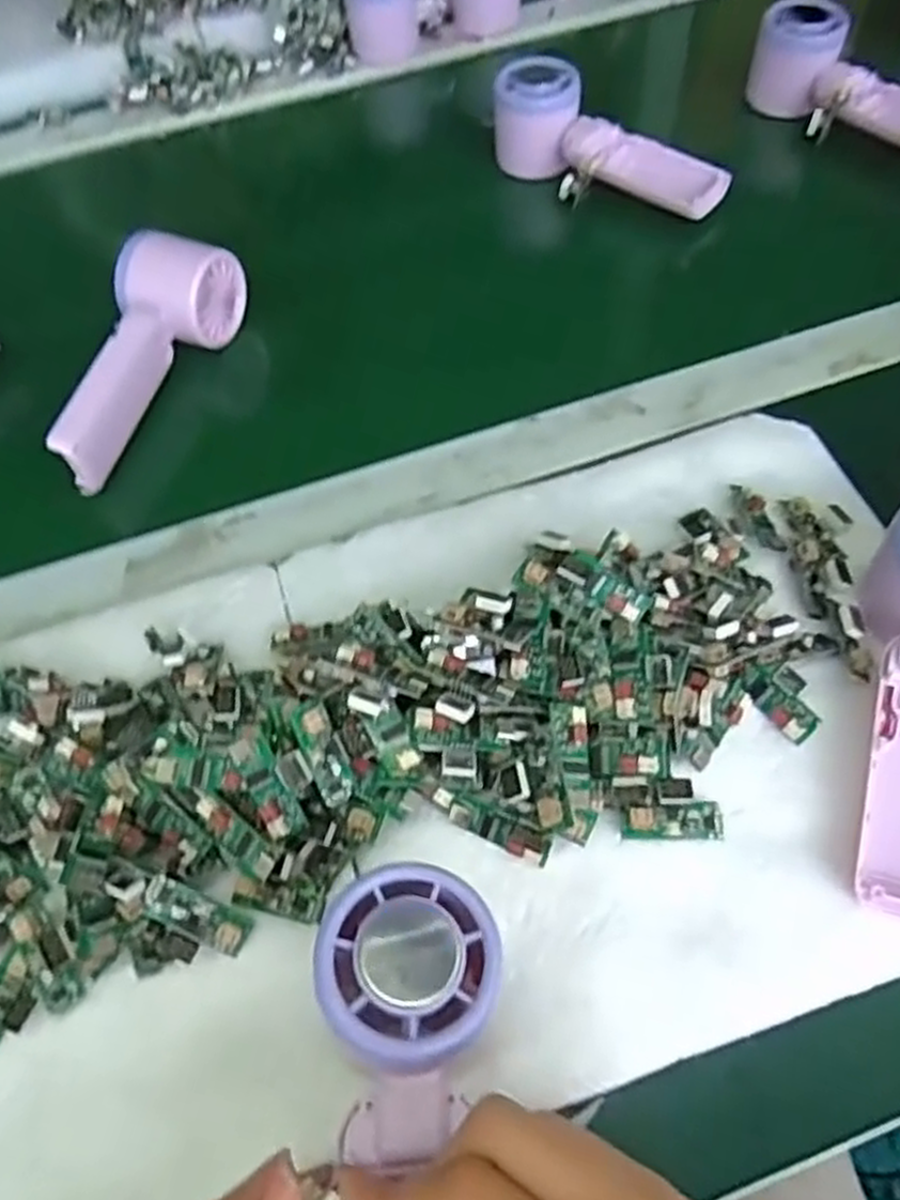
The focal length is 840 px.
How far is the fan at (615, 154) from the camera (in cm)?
55.1
